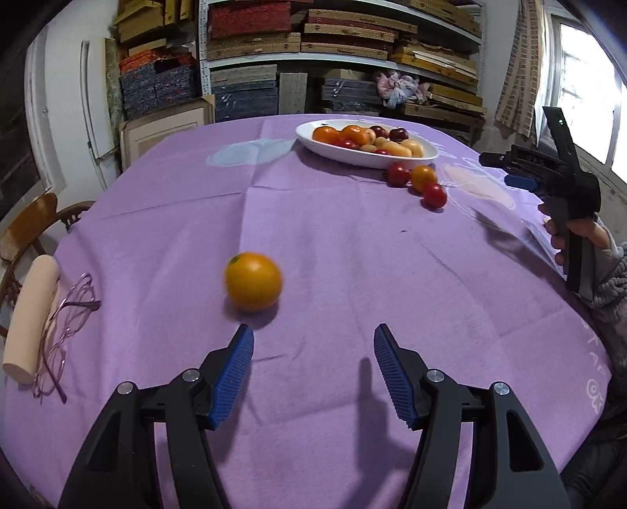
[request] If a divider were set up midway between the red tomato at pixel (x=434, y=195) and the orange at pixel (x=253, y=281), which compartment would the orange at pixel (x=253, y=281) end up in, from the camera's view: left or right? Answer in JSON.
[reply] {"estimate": "left"}
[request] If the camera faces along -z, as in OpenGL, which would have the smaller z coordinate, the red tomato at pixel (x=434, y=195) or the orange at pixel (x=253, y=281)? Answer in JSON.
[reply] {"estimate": "the red tomato"}
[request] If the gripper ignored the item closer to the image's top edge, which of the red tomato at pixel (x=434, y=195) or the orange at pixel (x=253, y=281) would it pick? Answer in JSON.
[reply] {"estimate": "the orange"}
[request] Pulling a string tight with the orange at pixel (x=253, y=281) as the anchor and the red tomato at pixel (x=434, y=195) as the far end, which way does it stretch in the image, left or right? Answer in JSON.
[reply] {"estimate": "right"}
